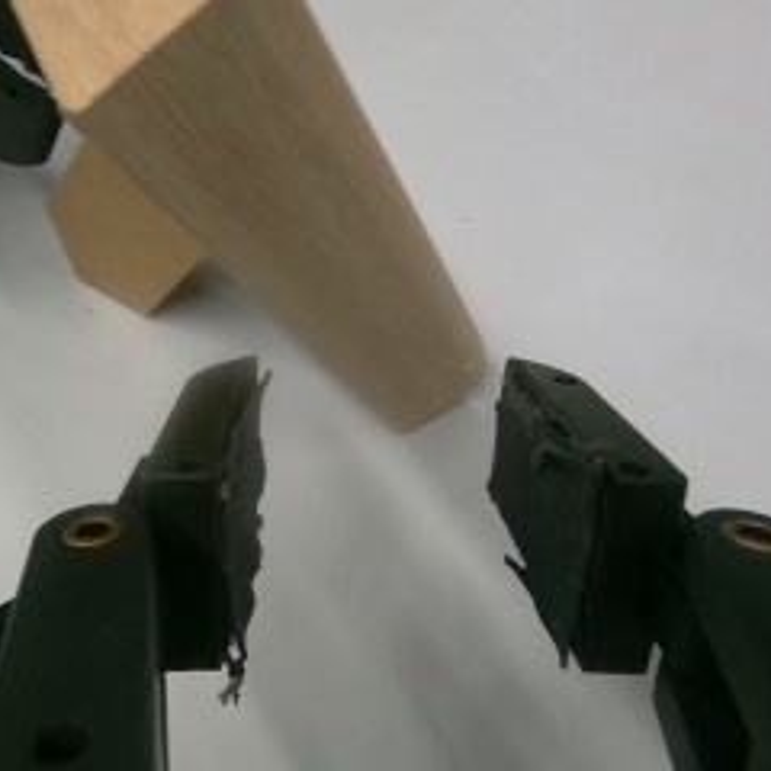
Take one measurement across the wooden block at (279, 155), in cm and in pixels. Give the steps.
Physical span ~ 2.8 cm
Edge pixels: (200, 237), (346, 87)
Apparent span = sqrt((346 - 200)**2 + (237 - 87)**2) = 209 px
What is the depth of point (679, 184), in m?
0.217
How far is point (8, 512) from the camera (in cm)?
17.3
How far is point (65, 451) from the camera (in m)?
0.181
